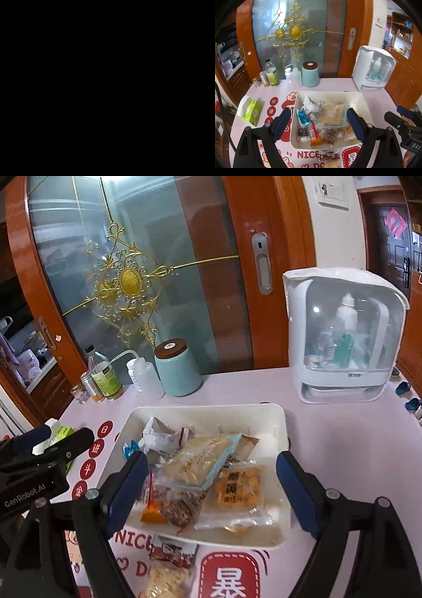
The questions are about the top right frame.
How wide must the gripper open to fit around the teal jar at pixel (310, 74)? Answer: I'd put it at 9.9 cm.
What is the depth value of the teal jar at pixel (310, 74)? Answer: I'd estimate 44.4 cm.
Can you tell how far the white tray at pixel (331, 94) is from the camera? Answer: About 36.6 cm from the camera.
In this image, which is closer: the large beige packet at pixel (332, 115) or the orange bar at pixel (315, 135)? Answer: Going with the orange bar.
